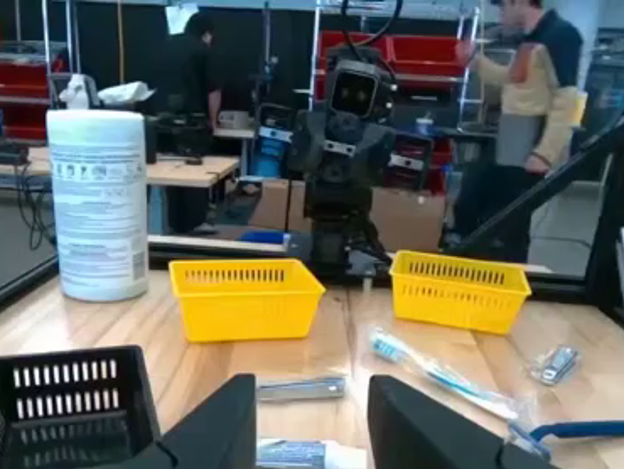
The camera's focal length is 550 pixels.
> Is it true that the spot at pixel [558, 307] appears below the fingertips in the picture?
No.
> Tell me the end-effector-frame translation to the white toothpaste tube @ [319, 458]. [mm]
Move 25 millimetres right, 162 millimetres down and 212 millimetres forward.
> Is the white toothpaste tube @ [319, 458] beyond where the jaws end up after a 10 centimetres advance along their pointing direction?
yes
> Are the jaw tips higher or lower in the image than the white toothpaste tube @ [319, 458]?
In the image, the jaw tips appear higher than the white toothpaste tube @ [319, 458].
